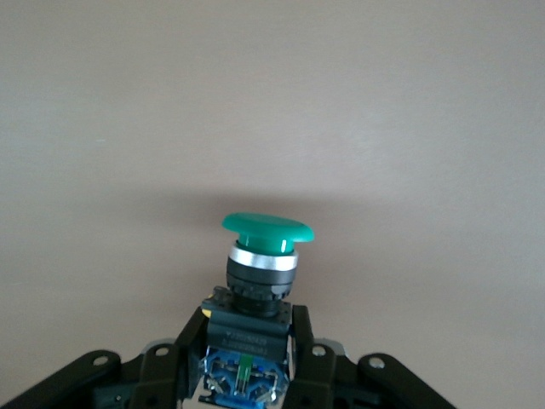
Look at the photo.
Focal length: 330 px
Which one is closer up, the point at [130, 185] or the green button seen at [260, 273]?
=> The green button seen at [260, 273]
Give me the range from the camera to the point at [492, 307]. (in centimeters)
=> About 29.2cm
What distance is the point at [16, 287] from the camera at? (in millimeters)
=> About 323mm
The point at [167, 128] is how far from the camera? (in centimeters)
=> About 29.9cm
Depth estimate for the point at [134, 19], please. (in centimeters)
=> About 29.1cm
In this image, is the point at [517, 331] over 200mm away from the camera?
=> Yes
